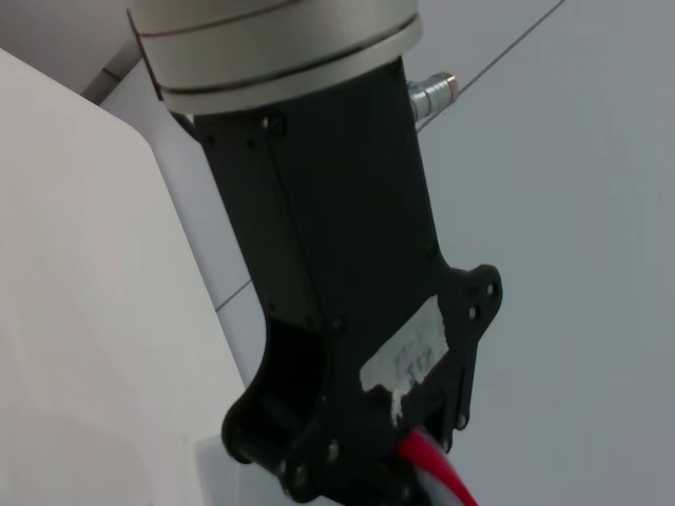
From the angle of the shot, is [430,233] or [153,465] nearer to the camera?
[430,233]

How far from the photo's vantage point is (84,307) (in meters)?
0.351

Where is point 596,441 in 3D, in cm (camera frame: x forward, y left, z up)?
(34.5, -13.5, -10.0)

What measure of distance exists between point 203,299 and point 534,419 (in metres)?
0.243

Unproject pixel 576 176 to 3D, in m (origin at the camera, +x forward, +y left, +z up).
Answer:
(0.393, -0.141, 0.048)

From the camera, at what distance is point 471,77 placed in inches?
17.76

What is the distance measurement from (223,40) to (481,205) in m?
0.363

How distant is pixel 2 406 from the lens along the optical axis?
265mm

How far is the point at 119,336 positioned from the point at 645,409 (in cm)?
28.6

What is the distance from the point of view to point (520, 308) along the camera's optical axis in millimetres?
388

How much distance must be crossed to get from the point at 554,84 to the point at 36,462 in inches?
14.22

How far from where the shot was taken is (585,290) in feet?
1.217

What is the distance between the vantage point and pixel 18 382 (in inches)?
10.99

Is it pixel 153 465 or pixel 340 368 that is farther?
pixel 153 465

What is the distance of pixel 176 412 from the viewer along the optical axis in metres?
0.356

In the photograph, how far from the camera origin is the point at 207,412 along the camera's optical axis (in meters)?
0.380

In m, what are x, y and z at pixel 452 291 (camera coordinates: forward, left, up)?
(0.110, -0.019, -0.006)

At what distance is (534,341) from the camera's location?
0.378m

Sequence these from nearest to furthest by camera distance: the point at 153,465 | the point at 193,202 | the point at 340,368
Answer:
the point at 340,368 < the point at 153,465 < the point at 193,202

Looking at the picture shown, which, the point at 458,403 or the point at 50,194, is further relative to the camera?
the point at 50,194

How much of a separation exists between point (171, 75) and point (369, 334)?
0.046 m

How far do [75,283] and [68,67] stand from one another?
0.428 m

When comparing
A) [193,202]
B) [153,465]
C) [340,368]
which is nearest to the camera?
[340,368]
